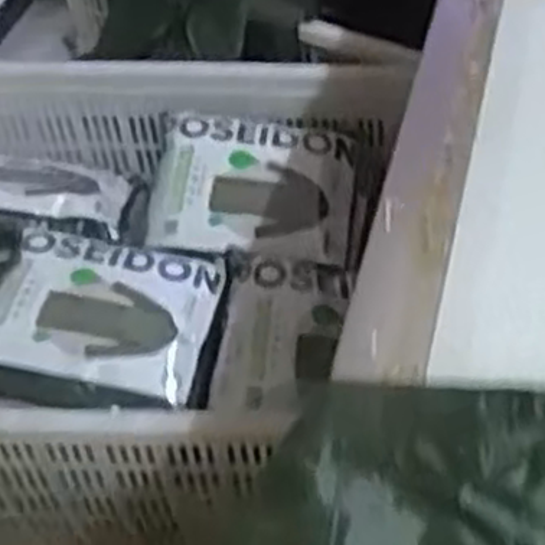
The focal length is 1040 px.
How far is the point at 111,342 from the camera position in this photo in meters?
1.190

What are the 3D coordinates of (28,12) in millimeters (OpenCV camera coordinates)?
(-491, -529, 2168)

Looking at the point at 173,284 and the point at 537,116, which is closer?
the point at 537,116

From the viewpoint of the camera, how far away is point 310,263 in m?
1.286

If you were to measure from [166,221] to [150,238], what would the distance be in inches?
1.18

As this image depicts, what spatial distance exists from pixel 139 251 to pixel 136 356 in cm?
16.7

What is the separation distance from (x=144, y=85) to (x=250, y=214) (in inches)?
9.96

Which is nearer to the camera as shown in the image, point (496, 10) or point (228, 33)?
point (496, 10)

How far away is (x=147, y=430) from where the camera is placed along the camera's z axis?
1048mm

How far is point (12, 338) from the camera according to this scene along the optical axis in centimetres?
117.9

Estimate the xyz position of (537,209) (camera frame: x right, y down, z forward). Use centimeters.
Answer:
(17.0, -4.0, 65.3)

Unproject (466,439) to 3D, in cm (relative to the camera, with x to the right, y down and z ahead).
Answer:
(9.5, 8.2, 50.4)

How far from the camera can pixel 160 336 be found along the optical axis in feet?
3.941

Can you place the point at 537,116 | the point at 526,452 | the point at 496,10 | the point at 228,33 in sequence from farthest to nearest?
1. the point at 228,33
2. the point at 496,10
3. the point at 537,116
4. the point at 526,452

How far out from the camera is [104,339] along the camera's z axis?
1189 mm

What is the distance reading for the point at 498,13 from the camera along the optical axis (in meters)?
0.778

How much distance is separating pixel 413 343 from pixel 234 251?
74.8 centimetres

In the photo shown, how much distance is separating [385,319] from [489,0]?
33.7 centimetres

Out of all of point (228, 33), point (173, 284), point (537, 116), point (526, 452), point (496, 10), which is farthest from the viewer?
point (228, 33)

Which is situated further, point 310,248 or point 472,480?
point 310,248

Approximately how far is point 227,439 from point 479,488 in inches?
22.36

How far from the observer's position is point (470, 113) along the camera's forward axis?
684 mm

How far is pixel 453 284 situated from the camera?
0.600 m
